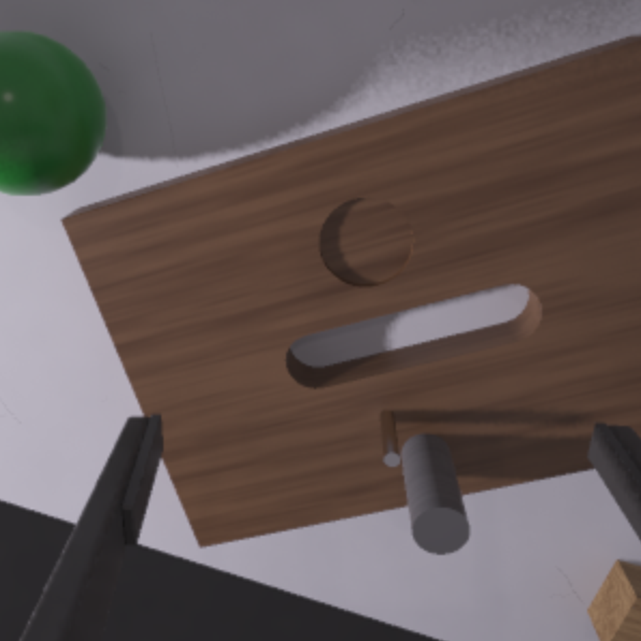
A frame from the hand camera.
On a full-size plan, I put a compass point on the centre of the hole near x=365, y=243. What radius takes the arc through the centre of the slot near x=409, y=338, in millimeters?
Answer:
42 mm
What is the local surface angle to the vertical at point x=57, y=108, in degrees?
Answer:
42°
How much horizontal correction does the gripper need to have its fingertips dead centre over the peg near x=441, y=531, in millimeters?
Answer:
80 mm
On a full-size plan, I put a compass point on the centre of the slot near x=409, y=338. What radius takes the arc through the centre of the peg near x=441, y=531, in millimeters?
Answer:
52 mm
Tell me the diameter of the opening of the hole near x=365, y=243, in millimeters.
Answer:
35 mm
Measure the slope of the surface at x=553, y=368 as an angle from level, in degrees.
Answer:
0°
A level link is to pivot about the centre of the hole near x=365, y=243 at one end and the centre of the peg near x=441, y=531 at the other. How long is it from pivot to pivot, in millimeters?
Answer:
94 mm
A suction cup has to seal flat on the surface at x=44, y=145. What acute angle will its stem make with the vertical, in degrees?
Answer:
39°
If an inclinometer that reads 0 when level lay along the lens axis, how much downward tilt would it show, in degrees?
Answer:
67°
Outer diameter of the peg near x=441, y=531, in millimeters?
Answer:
20 mm
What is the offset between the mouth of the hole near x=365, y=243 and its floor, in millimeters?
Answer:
4 mm
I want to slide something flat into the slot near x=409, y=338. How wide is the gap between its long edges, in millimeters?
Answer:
24 mm
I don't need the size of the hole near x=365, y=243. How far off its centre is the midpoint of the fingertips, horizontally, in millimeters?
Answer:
14 mm
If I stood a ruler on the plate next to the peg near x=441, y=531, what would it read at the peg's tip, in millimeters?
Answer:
45 mm
